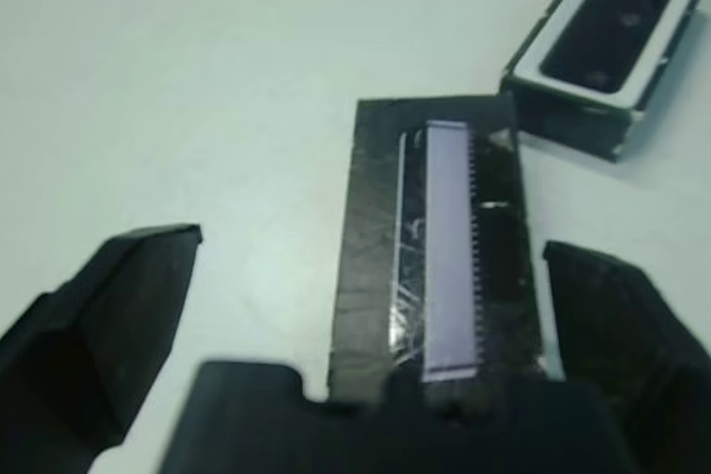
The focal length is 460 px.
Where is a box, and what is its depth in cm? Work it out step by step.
Position in the image: (584, 73)
Edge pixels: (547, 10), (664, 67)
Size in pixels = √((664 - 547)² + (67 - 10)²) = 130 px
Physical size ≈ 5.0 cm
Depth = focal length × physical size / size in pixels = 460 × 5.0 / 130 = 17.7 cm
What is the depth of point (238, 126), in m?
0.20
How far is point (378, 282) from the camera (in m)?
0.13
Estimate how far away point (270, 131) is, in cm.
19.7
